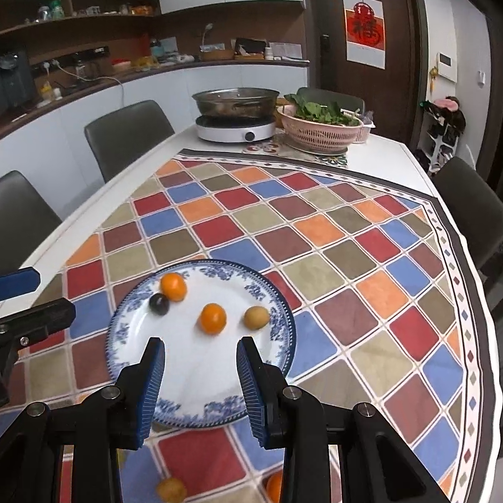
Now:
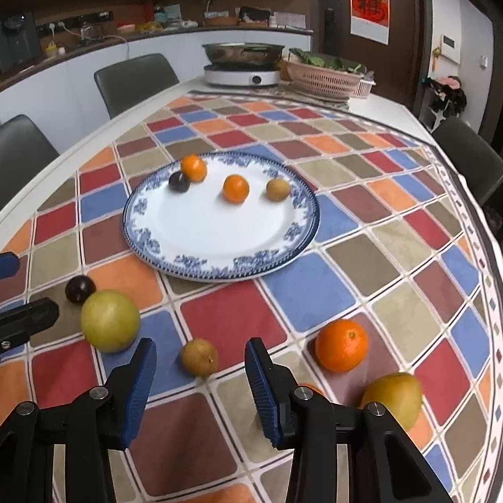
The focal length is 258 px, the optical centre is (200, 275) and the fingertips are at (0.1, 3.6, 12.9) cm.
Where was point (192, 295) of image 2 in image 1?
[168, 433]
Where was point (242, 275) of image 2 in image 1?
[210, 425]
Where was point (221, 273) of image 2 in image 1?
[191, 421]
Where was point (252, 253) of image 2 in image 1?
[221, 399]
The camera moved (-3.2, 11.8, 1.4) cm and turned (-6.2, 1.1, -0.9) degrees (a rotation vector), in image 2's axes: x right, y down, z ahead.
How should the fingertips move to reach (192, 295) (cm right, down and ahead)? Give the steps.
Match in image 1: (168, 433)
Lens distortion: too large to triangulate
Depth ≈ 22.4 cm
Right of the camera = (x - centre x) · depth / focal length = (192 - 200) · 22.4 / 258 = -0.7 cm
Down from the camera = (y - centre y) · depth / focal length = (295 - 275) · 22.4 / 258 = 1.7 cm
From the fingertips = (right, down, depth) - fingertips = (-0.7, 1.7, 22.4) - (0.1, 3.6, 12.9) = (-0.8, -1.9, 9.5) cm
Would the fingertips close on that exact spot? no
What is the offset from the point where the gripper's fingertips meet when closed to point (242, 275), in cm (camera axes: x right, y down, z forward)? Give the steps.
Match in image 1: (210, 425)
Lens distortion: too large to triangulate
Depth ≈ 21.3 cm
Right of the camera = (x - centre x) · depth / focal length = (242 - 200) · 21.3 / 258 = 3.5 cm
Down from the camera = (y - centre y) · depth / focal length = (275 - 275) · 21.3 / 258 = 0.0 cm
From the fingertips = (right, down, depth) - fingertips = (3.5, 0.0, 21.3) - (0.1, 3.6, 12.9) = (3.4, -3.6, 8.4) cm
Would the fingertips close on that exact spot? no
